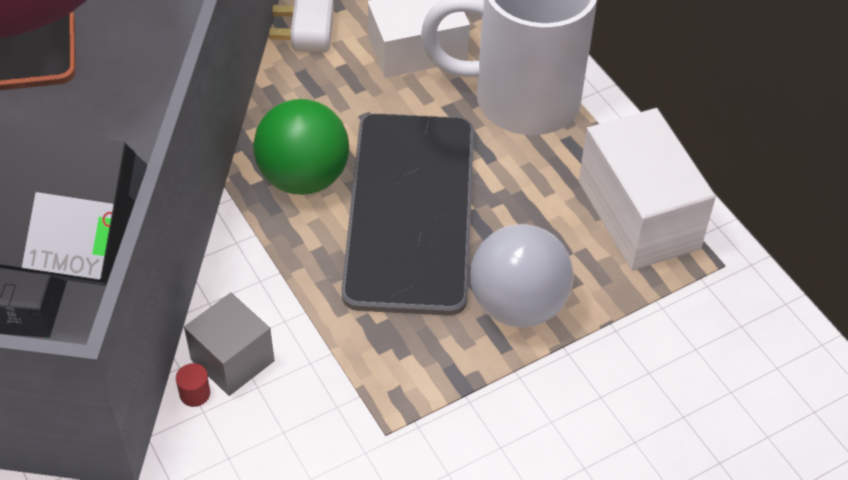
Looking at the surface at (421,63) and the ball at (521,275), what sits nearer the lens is the ball at (521,275).
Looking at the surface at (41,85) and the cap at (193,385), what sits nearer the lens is the cap at (193,385).
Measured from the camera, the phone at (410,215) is 31.9 inches away.
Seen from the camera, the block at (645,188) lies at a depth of 30.3 inches.
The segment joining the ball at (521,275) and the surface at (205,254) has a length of 7.6 inches.
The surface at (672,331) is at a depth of 30.5 inches.
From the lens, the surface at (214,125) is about 31.0 inches away.
